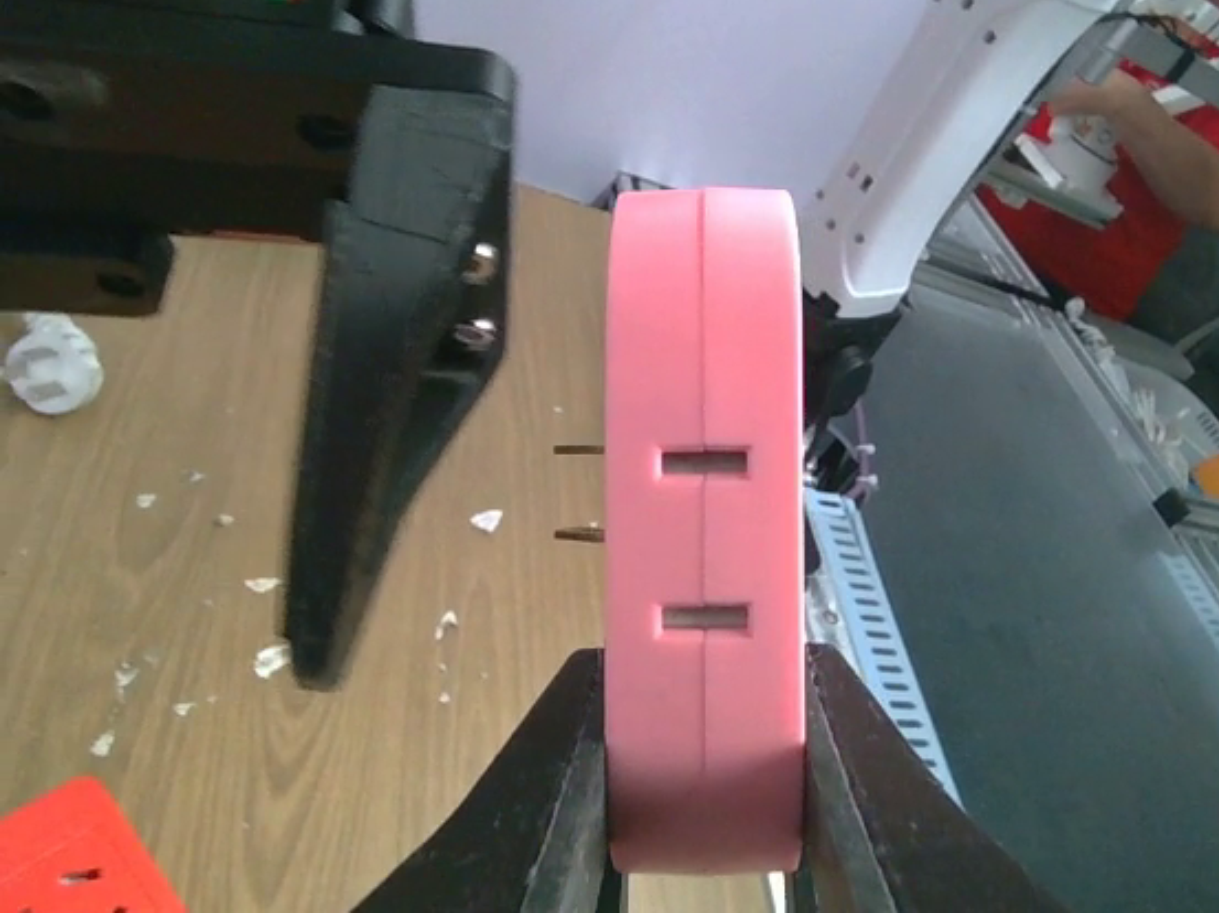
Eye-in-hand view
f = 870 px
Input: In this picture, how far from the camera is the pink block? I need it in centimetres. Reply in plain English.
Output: Roughly 7.0 cm from the viewpoint.
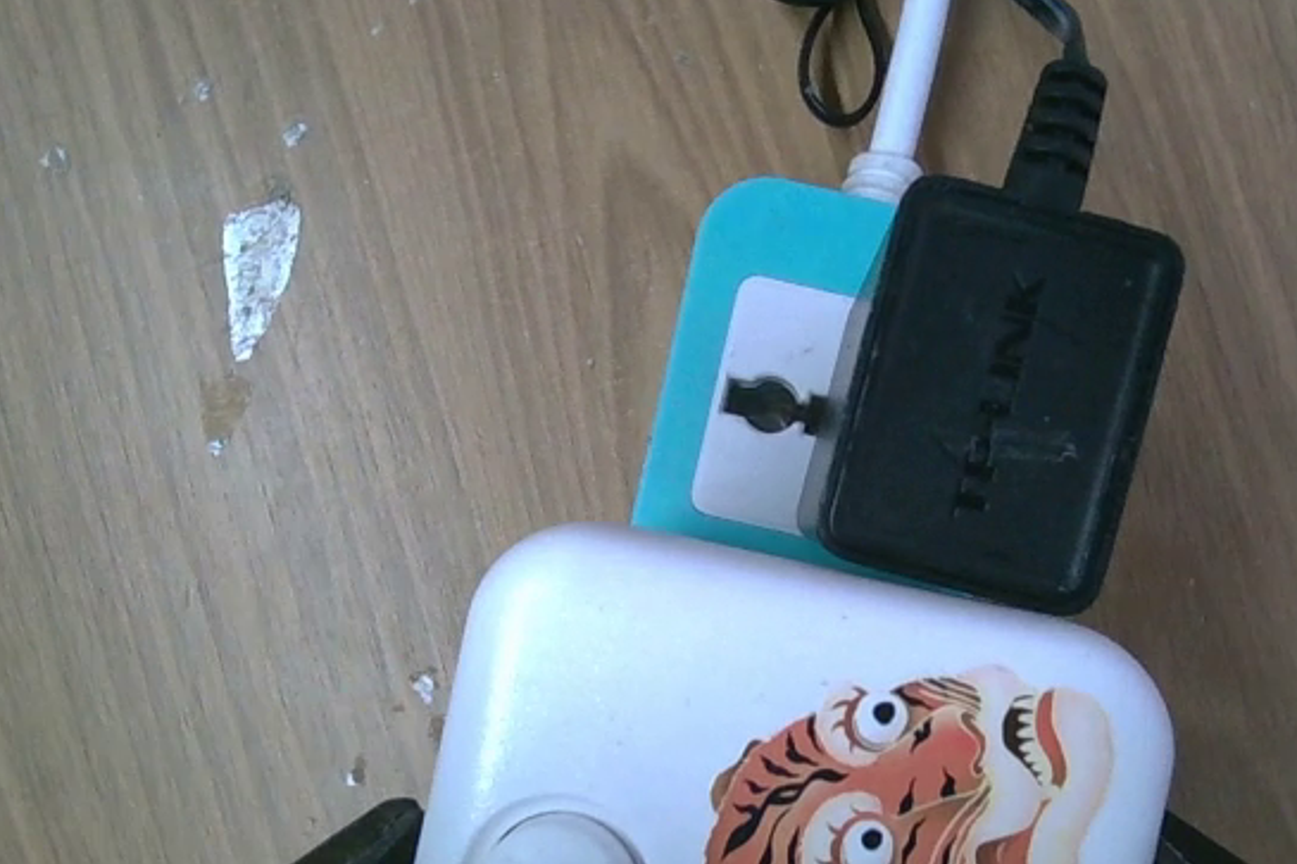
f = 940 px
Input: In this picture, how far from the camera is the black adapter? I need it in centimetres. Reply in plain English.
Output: Roughly 8.1 cm from the viewpoint.
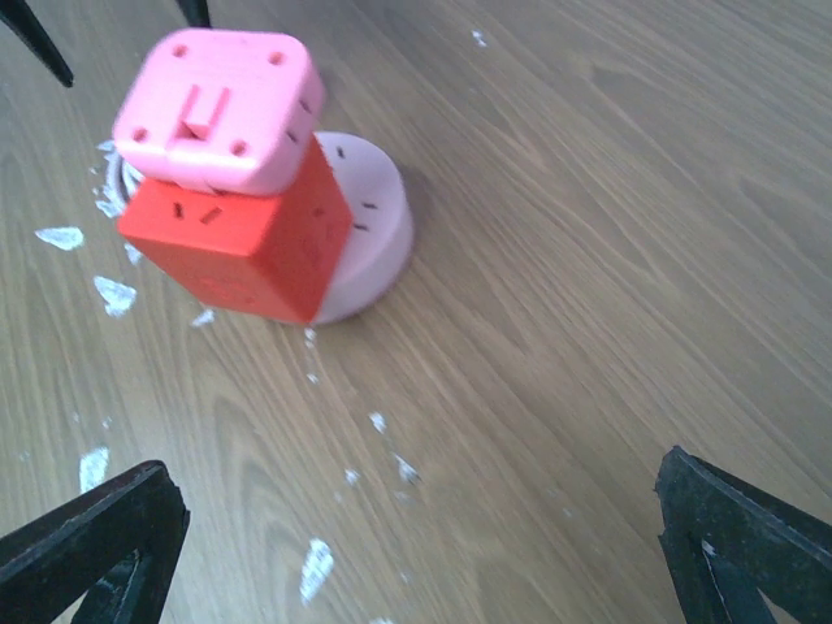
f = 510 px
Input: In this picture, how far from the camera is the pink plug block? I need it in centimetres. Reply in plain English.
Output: Roughly 16.9 cm from the viewpoint.
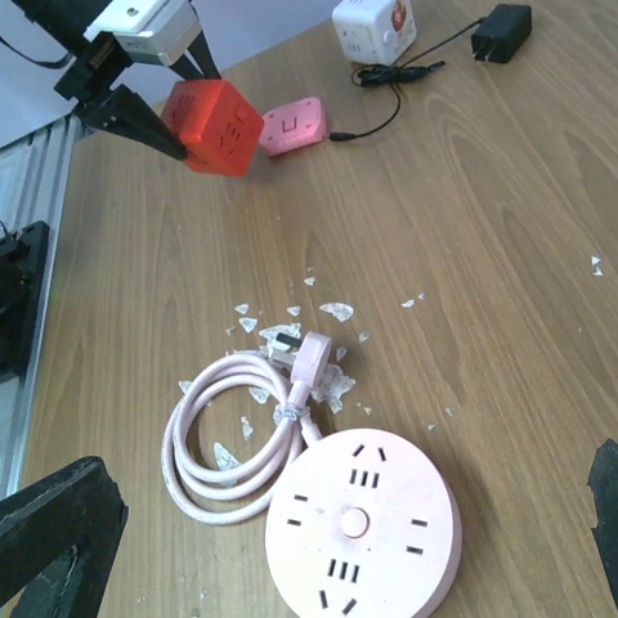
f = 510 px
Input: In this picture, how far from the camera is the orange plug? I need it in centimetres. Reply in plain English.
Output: Roughly 40.9 cm from the viewpoint.
